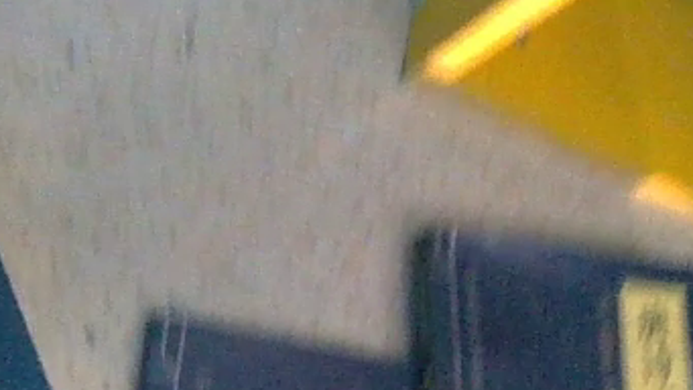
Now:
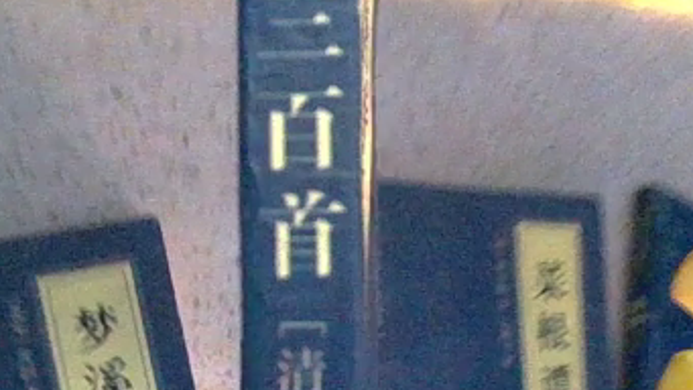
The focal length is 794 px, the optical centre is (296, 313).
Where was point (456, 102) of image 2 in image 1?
out of view
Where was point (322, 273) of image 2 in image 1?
moved
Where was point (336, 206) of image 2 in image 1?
moved
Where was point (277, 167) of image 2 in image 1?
moved
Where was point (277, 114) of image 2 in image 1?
moved
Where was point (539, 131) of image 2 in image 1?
out of view
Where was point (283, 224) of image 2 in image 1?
moved
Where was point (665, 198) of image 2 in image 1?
out of view
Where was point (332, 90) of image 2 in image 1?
moved
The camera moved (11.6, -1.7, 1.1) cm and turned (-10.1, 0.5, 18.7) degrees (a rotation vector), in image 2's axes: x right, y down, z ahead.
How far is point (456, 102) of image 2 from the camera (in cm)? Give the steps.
Match in image 1: out of view, so can't triangulate
Depth by eye ≈ 34.6 cm
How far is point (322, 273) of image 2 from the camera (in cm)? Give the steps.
Match in image 1: it moved, so can't triangulate
Depth by eye ≈ 4.8 cm
